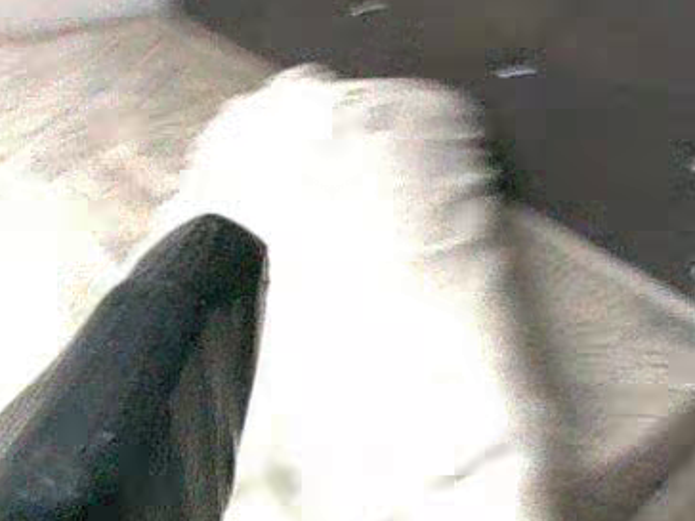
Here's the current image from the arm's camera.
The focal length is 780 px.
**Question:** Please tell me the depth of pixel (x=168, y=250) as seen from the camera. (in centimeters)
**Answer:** 9

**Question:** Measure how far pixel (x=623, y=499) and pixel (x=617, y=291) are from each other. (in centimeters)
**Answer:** 21

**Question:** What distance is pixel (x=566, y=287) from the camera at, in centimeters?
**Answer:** 71

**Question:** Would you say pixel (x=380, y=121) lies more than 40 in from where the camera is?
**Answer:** no

